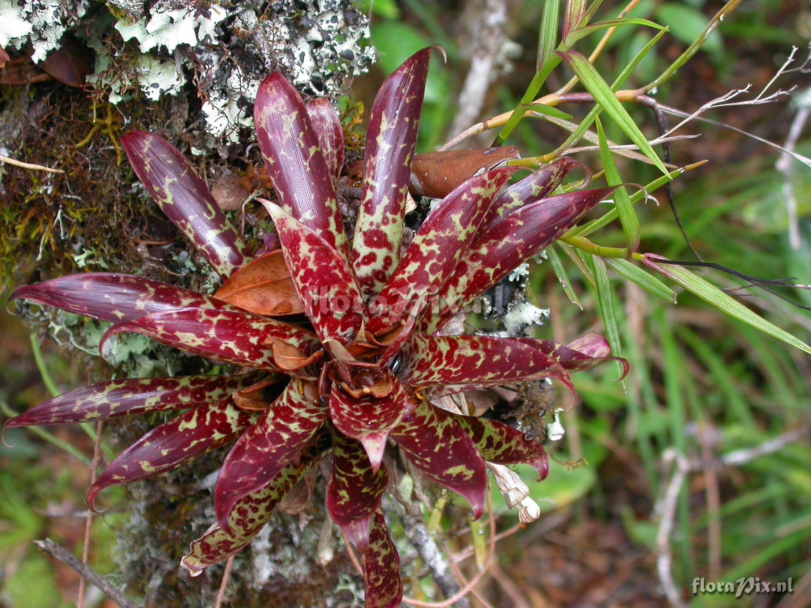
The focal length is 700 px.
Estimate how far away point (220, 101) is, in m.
0.35
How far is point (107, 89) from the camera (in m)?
0.36
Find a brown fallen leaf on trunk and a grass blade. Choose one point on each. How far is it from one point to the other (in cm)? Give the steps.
Brown fallen leaf on trunk: at (454, 168), depth ≈ 34.5 cm
Grass blade: at (619, 194), depth ≈ 32.0 cm
Offset across the image ≈ 7.5 cm
Depth offset = 34.5 - 32.0 = 2.5 cm
Total distance = √(offset across the image² + depth offset²) = √(7.5² + 2.5²) = 7.9 cm
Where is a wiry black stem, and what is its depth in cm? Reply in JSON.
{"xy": [666, 160], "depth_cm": 37.7}
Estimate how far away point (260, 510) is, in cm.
32.3
